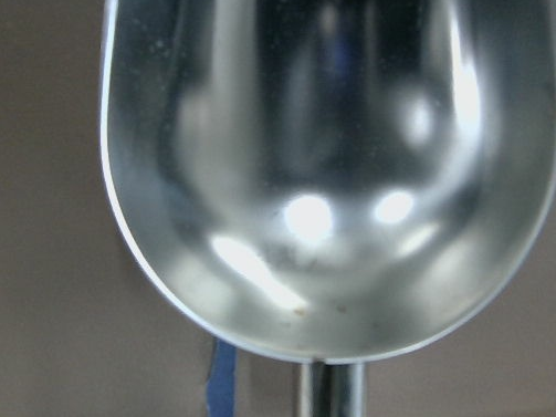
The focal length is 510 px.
Q: Give the depth of the surface at x=551, y=84 relative to the camera. (Unit: mm)
A: 141 millimetres
Q: Say the depth of the surface at x=54, y=398. (Unit: mm)
A: 176 millimetres
Q: What is the distance between the camera and the surface at x=431, y=318 (mm)?
A: 123 millimetres
Q: Need the farther of the surface at x=286, y=246 and the surface at x=412, y=372 from the camera.
A: the surface at x=412, y=372
Q: How much distance separates the camera from the surface at x=8, y=217 (mm)?
A: 150 millimetres
Q: Checking: how far is the surface at x=286, y=246 from the surface at x=82, y=10 (mm)?
A: 80 millimetres
Q: From the camera, how far is the surface at x=82, y=10 (mm)?
A: 131 millimetres
Q: need distance the surface at x=551, y=84 to the surface at x=412, y=372
(Unit: mm)
A: 108 millimetres
